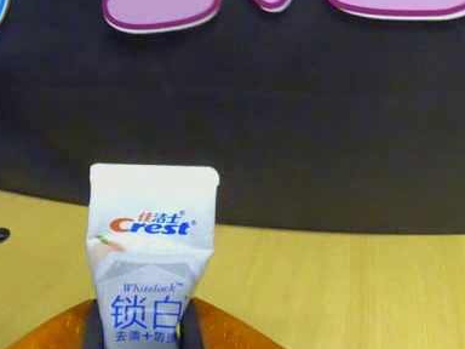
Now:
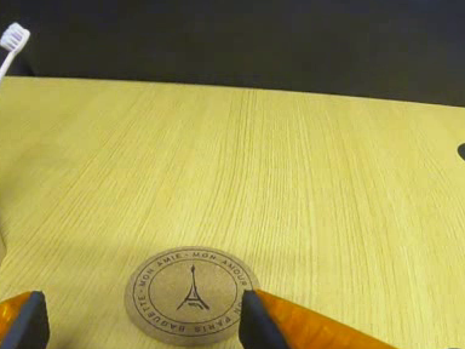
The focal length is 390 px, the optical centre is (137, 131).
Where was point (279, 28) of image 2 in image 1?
[412, 187]
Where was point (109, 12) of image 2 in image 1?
[238, 170]
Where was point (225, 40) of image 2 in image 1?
[358, 198]
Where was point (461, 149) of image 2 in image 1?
out of view
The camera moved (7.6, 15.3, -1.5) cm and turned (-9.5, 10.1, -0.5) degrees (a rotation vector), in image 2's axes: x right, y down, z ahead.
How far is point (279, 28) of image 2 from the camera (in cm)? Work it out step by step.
Same point in image 1: (412, 187)
Lens distortion: too large to triangulate
Depth ~ 44.0 cm
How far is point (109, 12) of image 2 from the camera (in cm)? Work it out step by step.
Same point in image 1: (238, 170)
Lens distortion: too large to triangulate
Depth ~ 49.0 cm
